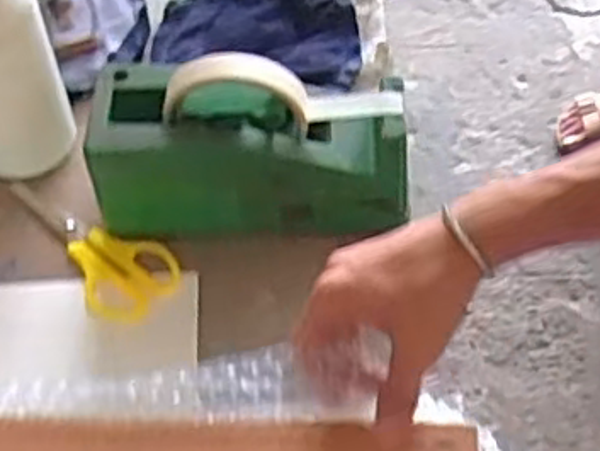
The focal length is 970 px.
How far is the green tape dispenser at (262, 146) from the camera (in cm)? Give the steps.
Edges: (82, 152), (407, 152)
Actual size across the view ≈ 21.2 cm
Apparent size = 407 − 82 = 325 px
Depth = focal length × actual size / apparent size = 970 × 21.2 / 325 = 63.3 cm
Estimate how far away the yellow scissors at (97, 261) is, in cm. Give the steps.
Edges: (11, 192), (180, 265)
Actual size across the view ≈ 12.4 cm
Apparent size = √((180 − 11)² + (265 − 192)²) = 184 px
Depth = focal length × actual size / apparent size = 970 × 12.4 / 184 = 65.4 cm
